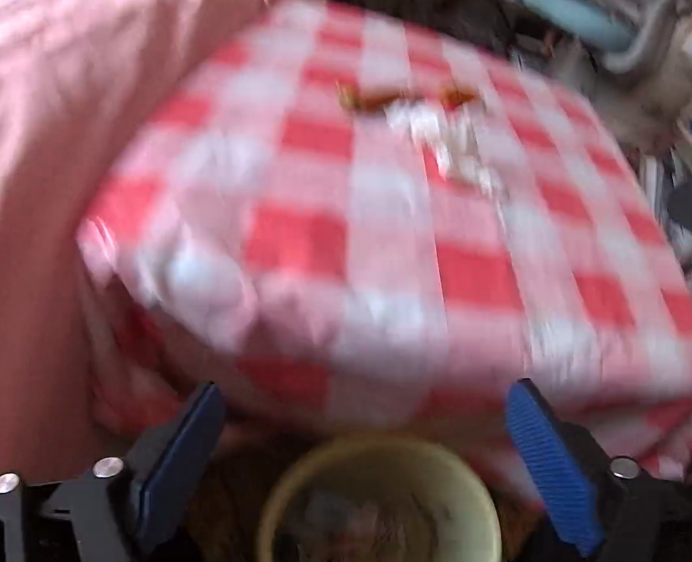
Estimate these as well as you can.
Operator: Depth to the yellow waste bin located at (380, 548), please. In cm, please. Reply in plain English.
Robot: The distance from the camera to the yellow waste bin located at (380, 548) is 44.3 centimetres.
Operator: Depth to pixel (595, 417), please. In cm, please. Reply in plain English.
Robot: The distance from the camera to pixel (595, 417) is 29.5 centimetres.
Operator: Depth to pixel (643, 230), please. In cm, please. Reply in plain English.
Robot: The distance from the camera to pixel (643, 230) is 32.5 centimetres.
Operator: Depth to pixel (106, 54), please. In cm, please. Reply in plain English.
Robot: The distance from the camera to pixel (106, 54) is 23.9 centimetres.
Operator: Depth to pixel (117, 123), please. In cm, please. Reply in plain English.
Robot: The distance from the camera to pixel (117, 123) is 23.1 centimetres.
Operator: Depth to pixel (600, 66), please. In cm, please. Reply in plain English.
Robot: The distance from the camera to pixel (600, 66) is 90.6 centimetres.
